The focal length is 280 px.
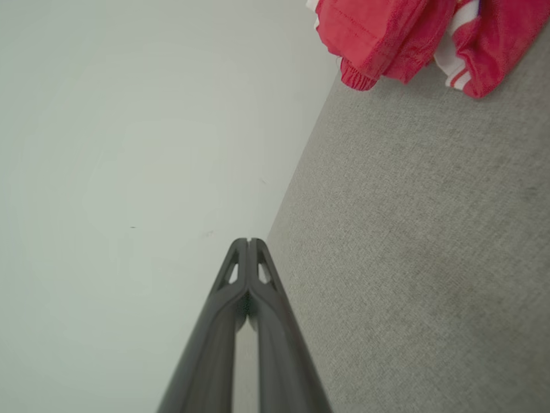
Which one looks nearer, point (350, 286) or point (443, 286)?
point (443, 286)

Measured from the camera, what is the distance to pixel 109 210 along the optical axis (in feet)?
1.910

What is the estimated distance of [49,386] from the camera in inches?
30.96

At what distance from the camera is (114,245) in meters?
0.619

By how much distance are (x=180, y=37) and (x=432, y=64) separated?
436 millimetres

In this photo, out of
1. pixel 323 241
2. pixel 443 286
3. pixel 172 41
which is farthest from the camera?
pixel 172 41

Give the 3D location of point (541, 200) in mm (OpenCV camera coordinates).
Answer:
(108, -2, 118)

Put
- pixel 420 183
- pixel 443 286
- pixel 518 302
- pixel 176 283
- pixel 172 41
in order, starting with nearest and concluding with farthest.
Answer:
pixel 518 302 < pixel 443 286 < pixel 420 183 < pixel 172 41 < pixel 176 283

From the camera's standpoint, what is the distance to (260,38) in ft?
1.643

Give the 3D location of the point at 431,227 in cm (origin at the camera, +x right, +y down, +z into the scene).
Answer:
(8.6, 1.2, 16.0)

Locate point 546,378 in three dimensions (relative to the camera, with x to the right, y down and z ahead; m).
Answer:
(0.100, 0.063, 0.099)

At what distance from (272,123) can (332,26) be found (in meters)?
0.370

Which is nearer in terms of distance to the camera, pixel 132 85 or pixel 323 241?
pixel 323 241

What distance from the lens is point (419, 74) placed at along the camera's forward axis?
0.205 metres

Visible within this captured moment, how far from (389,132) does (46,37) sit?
56.7cm

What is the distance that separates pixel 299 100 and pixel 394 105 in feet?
1.174

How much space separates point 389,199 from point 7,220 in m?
0.758

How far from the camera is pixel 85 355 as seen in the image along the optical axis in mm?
754

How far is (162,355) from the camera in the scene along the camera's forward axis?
2.585 ft

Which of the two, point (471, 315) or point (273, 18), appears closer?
point (471, 315)

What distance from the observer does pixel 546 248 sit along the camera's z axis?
0.112 m

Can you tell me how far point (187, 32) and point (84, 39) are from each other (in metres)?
0.174

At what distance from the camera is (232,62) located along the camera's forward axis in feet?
1.671
